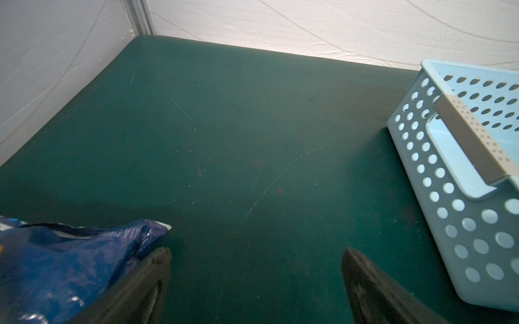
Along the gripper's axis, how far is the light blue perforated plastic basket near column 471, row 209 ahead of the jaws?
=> About 41 millimetres.
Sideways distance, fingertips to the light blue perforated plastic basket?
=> Right: 160 millimetres.
